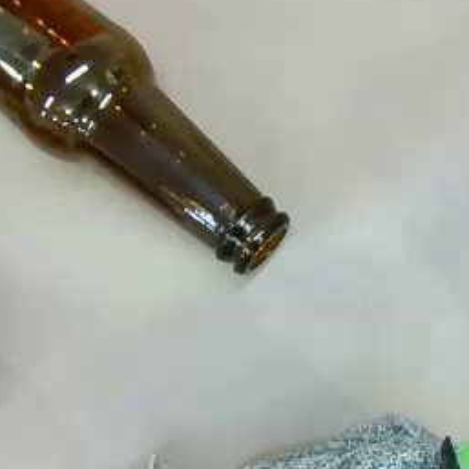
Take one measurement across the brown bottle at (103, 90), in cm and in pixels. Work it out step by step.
Real size ≈ 4.6 cm
Endpoints: (62, 146), (138, 43)
Size in the image = √((138 − 62)² + (146 − 43)²) = 128 px
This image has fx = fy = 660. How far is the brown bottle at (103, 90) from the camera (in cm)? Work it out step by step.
Distance from the camera = focal length × real size ÷ size in the image = 660 × 4.6 ÷ 128 = 23.7 cm
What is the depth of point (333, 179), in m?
0.246
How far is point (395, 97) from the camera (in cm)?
24.6
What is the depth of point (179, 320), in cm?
24.9
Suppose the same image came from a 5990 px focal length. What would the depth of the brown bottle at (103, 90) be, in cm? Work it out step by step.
Distance from the camera = focal length × real size ÷ size in the image = 5990 × 4.6 ÷ 128 = 215.3 cm
